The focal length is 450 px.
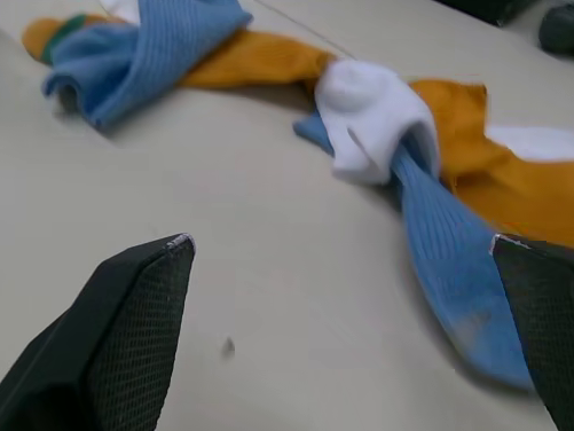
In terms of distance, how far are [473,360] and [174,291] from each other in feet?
0.394

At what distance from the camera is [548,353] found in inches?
3.10

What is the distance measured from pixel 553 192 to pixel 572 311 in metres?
0.184

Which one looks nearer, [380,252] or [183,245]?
[183,245]

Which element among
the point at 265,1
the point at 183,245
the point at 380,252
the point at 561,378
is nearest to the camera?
the point at 561,378

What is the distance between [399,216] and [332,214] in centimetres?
3.4

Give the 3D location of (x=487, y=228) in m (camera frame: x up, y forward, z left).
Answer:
(-0.006, 0.190, -0.087)

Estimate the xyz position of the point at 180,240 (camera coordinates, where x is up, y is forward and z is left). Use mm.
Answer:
(-5, 97, 23)

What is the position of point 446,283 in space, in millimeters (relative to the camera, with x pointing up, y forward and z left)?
(-28, 178, -64)

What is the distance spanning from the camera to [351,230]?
207 millimetres

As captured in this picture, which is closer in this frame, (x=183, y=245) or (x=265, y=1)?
(x=183, y=245)

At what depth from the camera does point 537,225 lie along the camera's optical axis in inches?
8.50

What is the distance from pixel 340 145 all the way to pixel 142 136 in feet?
0.340

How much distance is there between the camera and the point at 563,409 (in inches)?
2.94

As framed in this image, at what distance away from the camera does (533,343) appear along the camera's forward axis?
8.4cm

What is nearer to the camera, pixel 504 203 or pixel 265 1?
pixel 504 203

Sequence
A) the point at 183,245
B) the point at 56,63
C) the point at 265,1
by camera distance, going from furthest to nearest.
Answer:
the point at 265,1 → the point at 56,63 → the point at 183,245

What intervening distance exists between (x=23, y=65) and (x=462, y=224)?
9.90 inches

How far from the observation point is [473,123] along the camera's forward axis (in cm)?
24.9

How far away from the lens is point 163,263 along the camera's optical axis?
0.084m

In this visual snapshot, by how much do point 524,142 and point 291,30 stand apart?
193 millimetres

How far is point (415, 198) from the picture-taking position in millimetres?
198

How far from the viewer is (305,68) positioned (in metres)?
0.265
